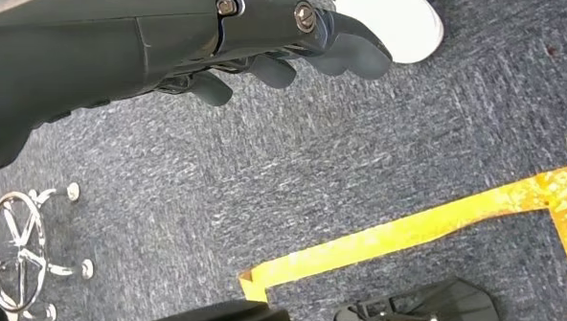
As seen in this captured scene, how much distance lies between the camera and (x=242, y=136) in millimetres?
697

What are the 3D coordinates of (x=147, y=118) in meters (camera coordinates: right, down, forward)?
(-0.272, -0.084, 0.818)

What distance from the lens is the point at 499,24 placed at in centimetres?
52.3

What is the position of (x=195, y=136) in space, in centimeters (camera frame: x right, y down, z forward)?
(-16.1, -4.4, 75.1)

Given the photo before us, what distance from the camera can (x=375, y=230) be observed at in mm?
574

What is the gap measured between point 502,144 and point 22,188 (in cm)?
105.8

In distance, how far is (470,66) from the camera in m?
0.534

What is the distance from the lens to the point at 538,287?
47.9cm

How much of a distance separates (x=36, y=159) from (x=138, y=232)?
1.311 feet

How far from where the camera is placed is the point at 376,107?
0.588m

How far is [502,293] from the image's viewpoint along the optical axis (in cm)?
49.5

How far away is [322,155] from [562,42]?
1.060 ft

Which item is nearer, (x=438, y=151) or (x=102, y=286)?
(x=438, y=151)

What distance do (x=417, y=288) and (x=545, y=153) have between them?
0.223 meters

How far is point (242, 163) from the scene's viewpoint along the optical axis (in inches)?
27.28

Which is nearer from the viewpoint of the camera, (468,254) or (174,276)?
(468,254)

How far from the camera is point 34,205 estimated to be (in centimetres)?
97.5

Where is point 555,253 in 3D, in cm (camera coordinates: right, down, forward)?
(30.7, 10.5, 47.5)

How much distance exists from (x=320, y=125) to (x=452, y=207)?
8.60 inches

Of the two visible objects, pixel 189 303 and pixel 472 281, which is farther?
pixel 189 303

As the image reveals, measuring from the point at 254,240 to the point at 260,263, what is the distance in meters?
0.038
